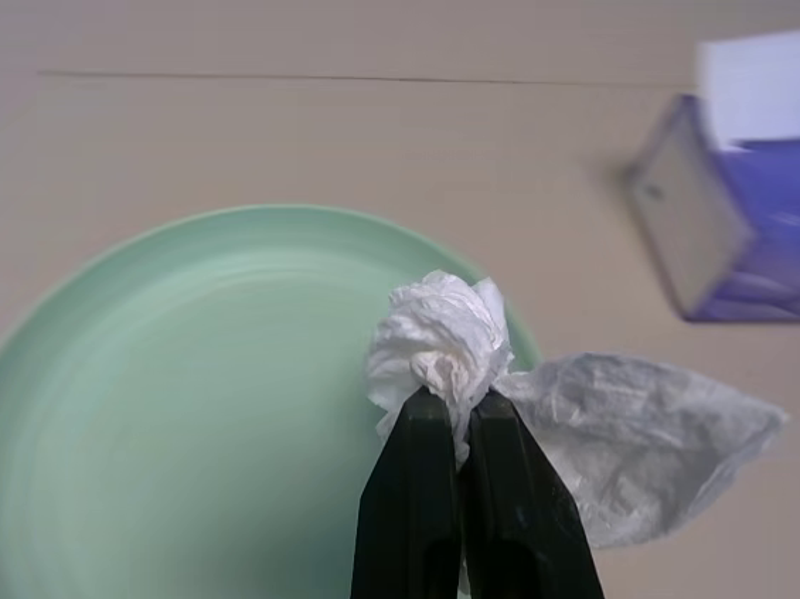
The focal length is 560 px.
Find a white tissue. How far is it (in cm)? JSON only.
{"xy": [646, 439], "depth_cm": 11.4}
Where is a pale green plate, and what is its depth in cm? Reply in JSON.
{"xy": [167, 446], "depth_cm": 19.6}
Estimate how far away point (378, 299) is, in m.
0.234
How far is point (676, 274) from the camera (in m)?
0.261
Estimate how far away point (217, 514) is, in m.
0.185
